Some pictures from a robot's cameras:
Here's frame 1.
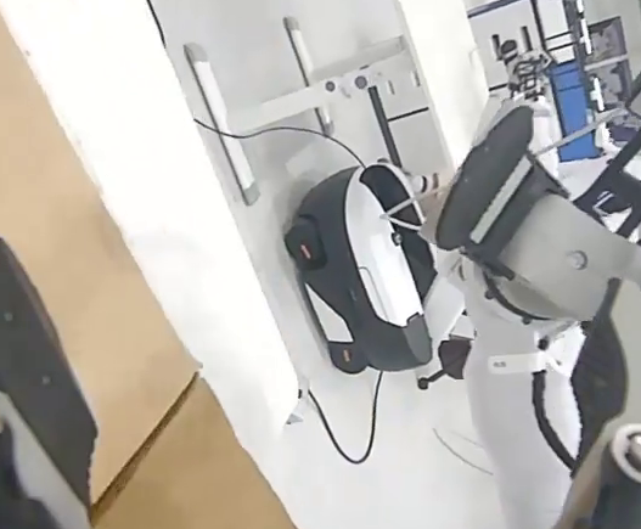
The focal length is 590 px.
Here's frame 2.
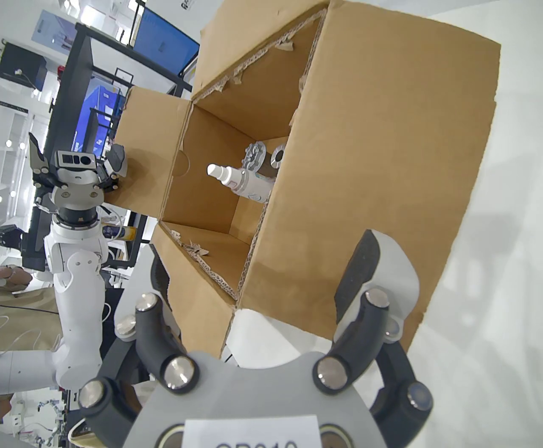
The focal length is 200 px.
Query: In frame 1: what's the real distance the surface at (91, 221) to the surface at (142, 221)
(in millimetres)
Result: Roughly 260 mm in a straight line.
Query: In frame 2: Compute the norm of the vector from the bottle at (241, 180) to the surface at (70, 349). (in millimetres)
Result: Just about 456 mm.
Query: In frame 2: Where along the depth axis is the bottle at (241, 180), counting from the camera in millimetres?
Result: Approximately 300 mm.
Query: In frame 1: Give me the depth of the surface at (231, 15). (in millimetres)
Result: About 1982 mm from the camera.
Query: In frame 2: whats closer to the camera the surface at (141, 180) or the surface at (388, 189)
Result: The surface at (388, 189) is closer.
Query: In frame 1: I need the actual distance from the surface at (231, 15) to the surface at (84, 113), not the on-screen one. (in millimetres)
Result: The distance is about 1704 mm.
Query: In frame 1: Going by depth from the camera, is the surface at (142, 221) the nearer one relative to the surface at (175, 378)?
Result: No
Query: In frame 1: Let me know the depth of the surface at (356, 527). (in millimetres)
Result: Its depth is about 2147 mm.
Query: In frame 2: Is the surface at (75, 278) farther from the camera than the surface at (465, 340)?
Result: Yes
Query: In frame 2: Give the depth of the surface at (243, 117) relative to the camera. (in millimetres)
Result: Maybe 367 mm.
